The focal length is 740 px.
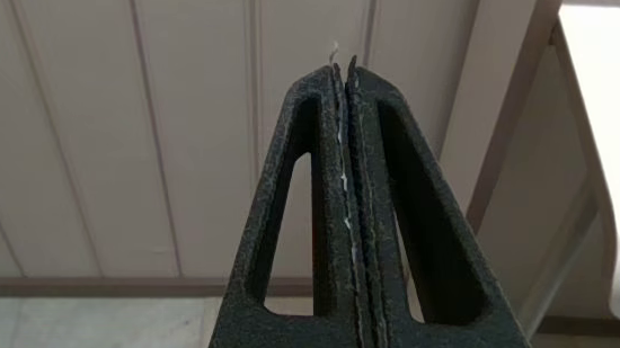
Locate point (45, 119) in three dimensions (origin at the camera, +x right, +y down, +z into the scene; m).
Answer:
(-0.326, -0.067, 0.889)

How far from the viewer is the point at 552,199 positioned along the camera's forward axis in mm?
970

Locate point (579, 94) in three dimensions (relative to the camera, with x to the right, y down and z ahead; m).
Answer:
(0.175, -0.053, 0.485)

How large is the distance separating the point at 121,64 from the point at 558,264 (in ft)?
1.687

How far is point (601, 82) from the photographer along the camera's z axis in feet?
1.606

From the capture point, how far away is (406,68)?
33.12 inches

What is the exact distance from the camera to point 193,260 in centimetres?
115.7

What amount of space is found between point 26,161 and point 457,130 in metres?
0.551

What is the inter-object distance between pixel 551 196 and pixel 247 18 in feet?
1.523

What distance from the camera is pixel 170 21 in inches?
30.53

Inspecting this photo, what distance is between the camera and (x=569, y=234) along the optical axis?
53.0 centimetres

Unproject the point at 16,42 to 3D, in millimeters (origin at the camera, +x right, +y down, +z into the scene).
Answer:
(-324, -145, 788)

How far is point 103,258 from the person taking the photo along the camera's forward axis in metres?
1.142

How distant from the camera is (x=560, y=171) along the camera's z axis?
0.923m

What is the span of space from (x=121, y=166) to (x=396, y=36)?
40.4cm

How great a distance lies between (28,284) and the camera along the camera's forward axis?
1.184 m
